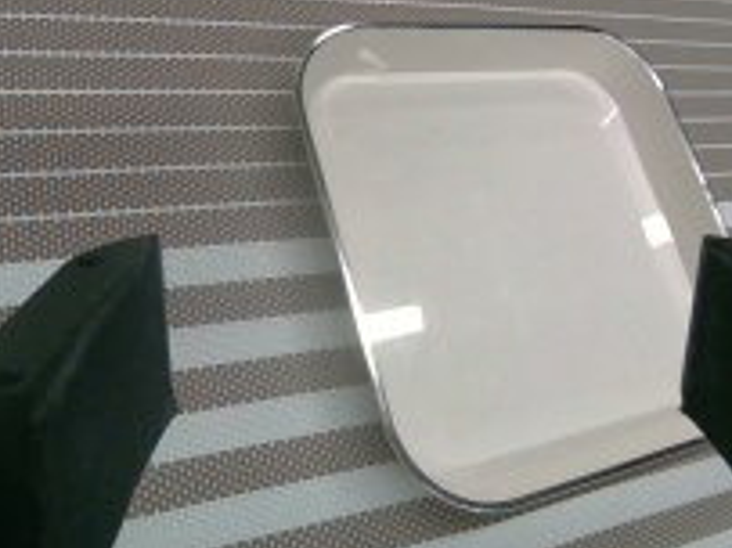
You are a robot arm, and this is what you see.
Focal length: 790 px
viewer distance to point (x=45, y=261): 201mm.
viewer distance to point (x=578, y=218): 278mm.
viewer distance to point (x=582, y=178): 286mm.
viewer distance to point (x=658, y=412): 262mm.
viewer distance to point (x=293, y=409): 214mm.
